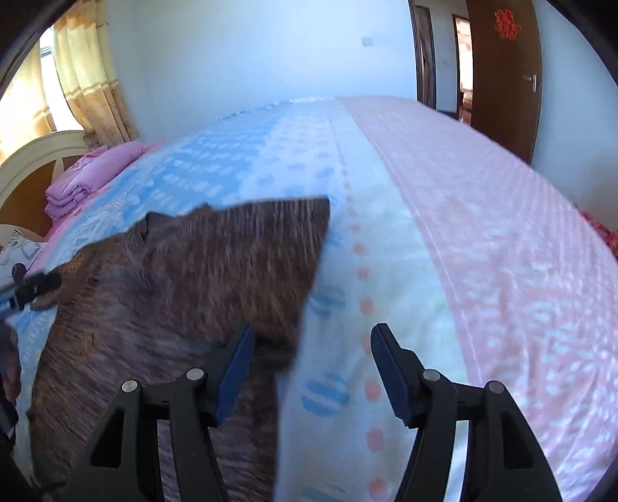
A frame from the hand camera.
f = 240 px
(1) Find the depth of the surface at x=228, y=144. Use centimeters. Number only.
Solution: 55.9
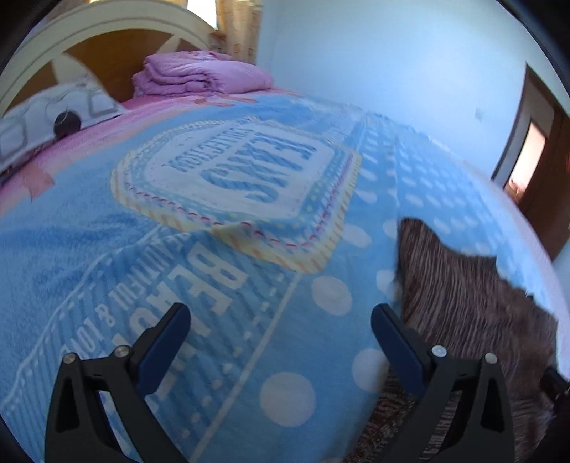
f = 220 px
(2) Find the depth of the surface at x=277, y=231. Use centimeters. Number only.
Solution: 17.0
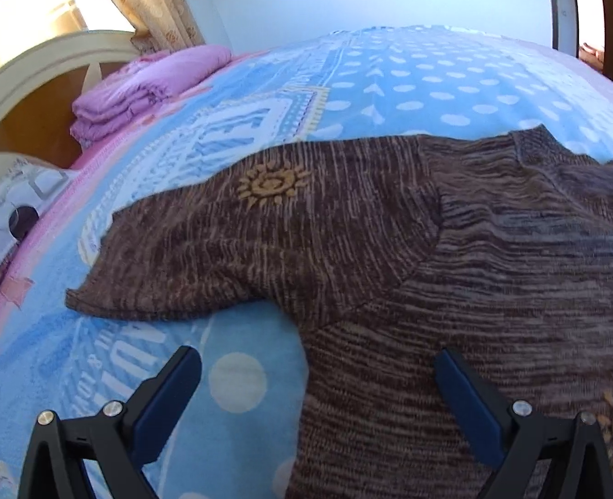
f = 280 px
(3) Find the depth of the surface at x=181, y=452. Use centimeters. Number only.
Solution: 9.4
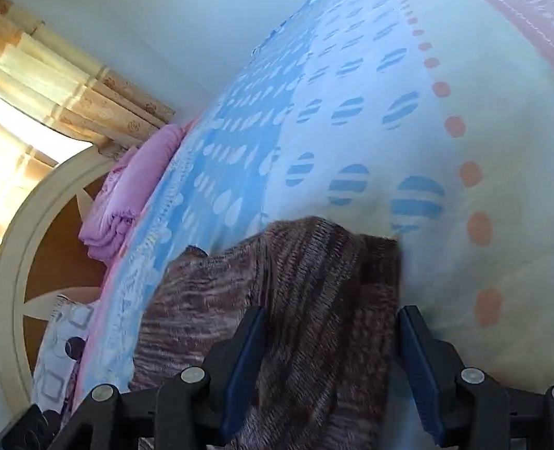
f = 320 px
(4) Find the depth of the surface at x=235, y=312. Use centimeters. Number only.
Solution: 14.9
